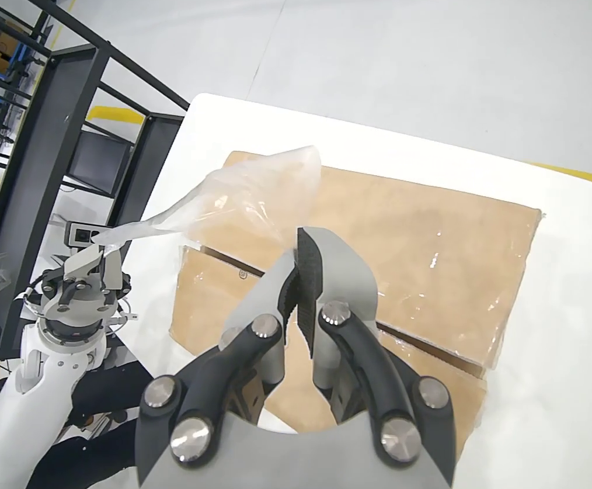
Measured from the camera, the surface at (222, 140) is 0.600 m away.
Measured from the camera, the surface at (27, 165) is 0.711 m away.
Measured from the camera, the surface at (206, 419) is 0.063 m away.
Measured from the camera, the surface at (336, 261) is 0.098 m away.
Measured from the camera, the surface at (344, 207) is 0.263 m away.
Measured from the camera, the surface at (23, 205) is 0.672 m away.
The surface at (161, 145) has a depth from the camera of 1.066 m.
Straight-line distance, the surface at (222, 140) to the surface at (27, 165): 0.542 m.
